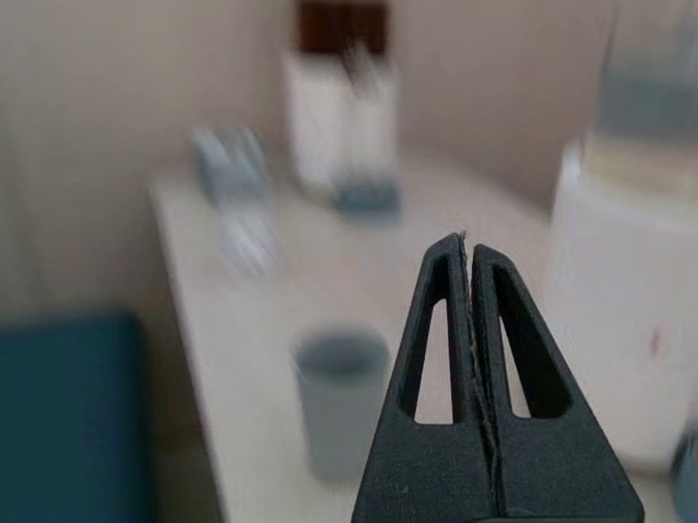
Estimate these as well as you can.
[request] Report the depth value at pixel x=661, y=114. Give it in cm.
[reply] 38.8 cm
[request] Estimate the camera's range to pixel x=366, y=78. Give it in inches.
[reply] 44.5 in
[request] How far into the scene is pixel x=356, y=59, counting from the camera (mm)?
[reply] 1118 mm
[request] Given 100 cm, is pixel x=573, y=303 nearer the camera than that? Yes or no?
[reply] yes
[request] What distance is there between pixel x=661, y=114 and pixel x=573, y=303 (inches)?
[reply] 6.9 in
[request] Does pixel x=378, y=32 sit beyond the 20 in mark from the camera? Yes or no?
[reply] yes
